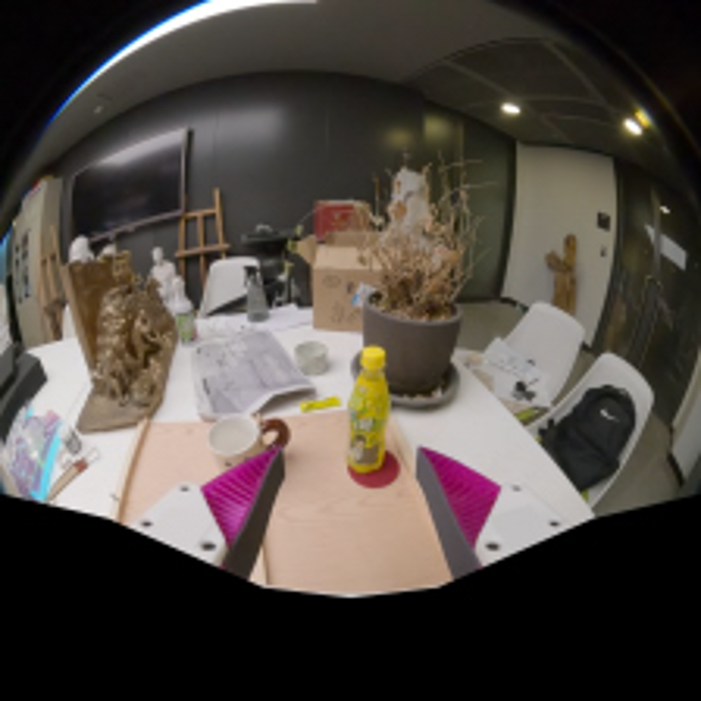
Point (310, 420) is zero inches above the tabletop.
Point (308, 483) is zero inches above the tabletop.
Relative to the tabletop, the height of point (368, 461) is two inches.
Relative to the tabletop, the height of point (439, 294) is nine inches.
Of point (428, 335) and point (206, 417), point (206, 417) is lower.
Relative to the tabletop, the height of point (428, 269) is eleven inches.
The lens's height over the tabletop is sixteen inches.
